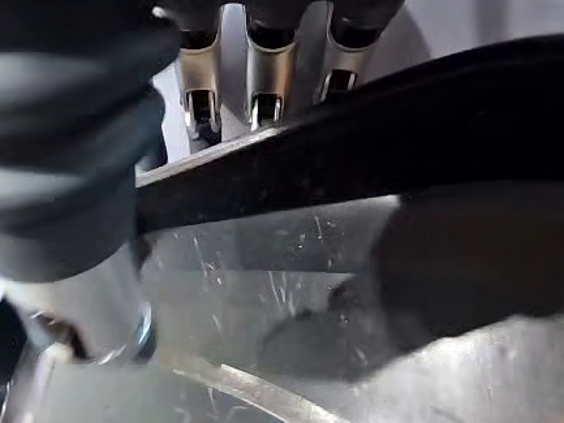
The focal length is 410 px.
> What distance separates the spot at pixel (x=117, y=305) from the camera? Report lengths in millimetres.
78
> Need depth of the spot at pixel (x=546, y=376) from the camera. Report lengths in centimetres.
8.9
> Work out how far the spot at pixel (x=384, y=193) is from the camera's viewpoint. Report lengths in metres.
0.115
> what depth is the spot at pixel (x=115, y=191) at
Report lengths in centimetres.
6.1
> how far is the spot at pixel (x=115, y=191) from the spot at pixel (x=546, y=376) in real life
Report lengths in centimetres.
9.1
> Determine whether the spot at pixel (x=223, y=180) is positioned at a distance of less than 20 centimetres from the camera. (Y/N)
Y
